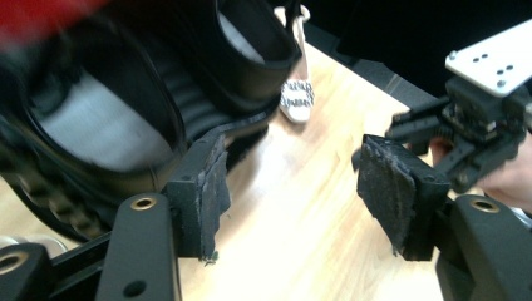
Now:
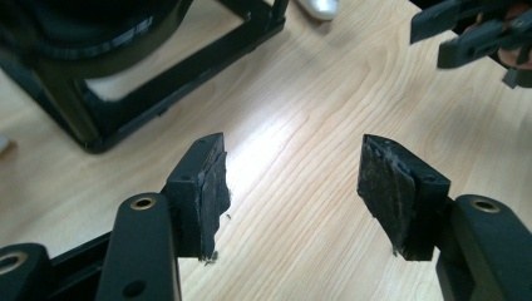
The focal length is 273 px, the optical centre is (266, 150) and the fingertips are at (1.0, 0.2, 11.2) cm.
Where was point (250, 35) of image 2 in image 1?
[240, 147]
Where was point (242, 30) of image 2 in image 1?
[234, 146]
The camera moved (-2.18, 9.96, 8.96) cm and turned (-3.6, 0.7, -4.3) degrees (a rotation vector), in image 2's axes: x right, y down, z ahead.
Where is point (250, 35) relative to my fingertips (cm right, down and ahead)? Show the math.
Match in image 1: (240, 147)
Lens distortion: small
Without the rotation = (240, 147) rotated by (3.6, -0.7, 4.3) degrees = (237, 128)
Shift in y = 128 - 35 = 93 px
Pixels from centre = 128 - 150 = -22 px
Depth = (focal length * move down - pixels from centre * move ahead) / shift = (273 * 9.96 - (-22) * 8.96) / 93 = (2719.08 - (-197.12)) / 93 = 2916.2 / 93 = 31.4 cm
Right of the camera = (x - centre x) * depth / focal length = (250 - 266) * 31.4 / 273 = -1.8 cm
Down from the camera = (y - centre y) * depth / focal length = (35 - 150) * 31.4 / 273 = -13.2 cm
From the fingertips = (right, down, depth) - fingertips = (-1.8, -13.2, 31.4) - (1.0, 0.2, 11.2) = (-2.8, -13.4, 20.2) cm
Between the fingers? no
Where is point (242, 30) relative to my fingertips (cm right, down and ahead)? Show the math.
Match in image 1: (234, 146)
Lens distortion: small
Without the rotation = (234, 146) rotated by (3.6, -0.7, 4.3) degrees = (232, 126)
Shift in y = 126 - 30 = 96 px
Pixels from centre = 126 - 150 = -24 px
Depth = (focal length * move down - pixels from centre * move ahead) / shift = (273 * 9.96 - (-24) * 8.96) / 96 = (2719.08 - (-215.04)) / 96 = 2934.12 / 96 = 30.6 cm
Right of the camera = (x - centre x) * depth / focal length = (242 - 266) * 30.6 / 273 = -2.7 cm
Down from the camera = (y - centre y) * depth / focal length = (30 - 150) * 30.6 / 273 = -13.5 cm
From the fingertips = (right, down, depth) - fingertips = (-2.7, -13.5, 30.6) - (1.0, 0.2, 11.2) = (-3.7, -13.7, 19.4) cm
Between the fingers? no
